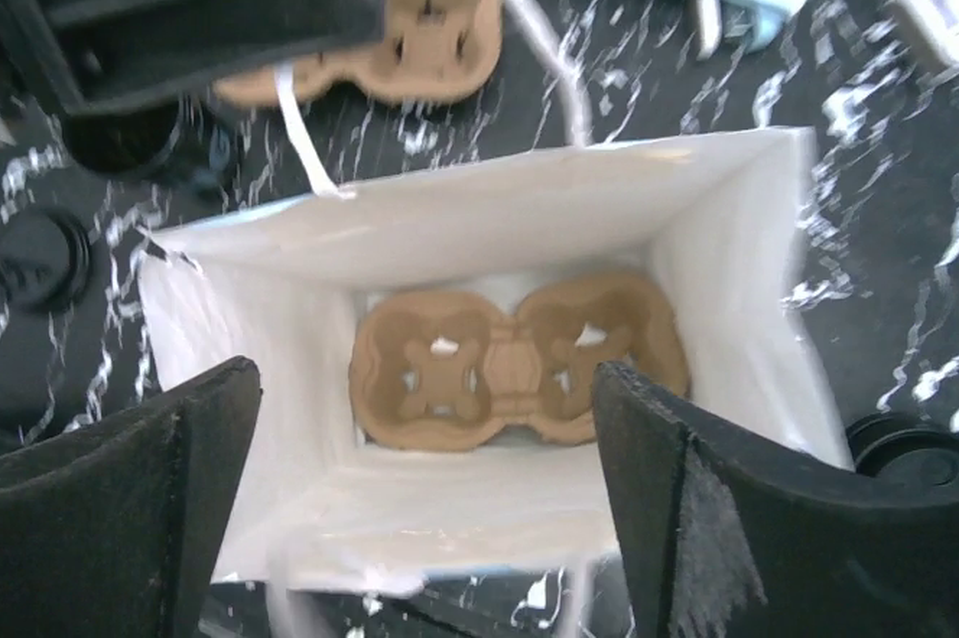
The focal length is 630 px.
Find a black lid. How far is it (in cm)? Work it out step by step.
Pixel: (42, 248)
Endpoints: (41, 208), (41, 311)
Span in pixels = 311 - 208 = 103 px
Physical span ≈ 8.3 cm
Distance = focal length × physical span / span in pixels = 630 × 8.3 / 103 = 50.8 cm
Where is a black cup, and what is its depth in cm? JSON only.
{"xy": [171, 146], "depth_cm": 40.3}
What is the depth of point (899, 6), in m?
0.42
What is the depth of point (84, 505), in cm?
7.8
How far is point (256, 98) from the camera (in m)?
0.45
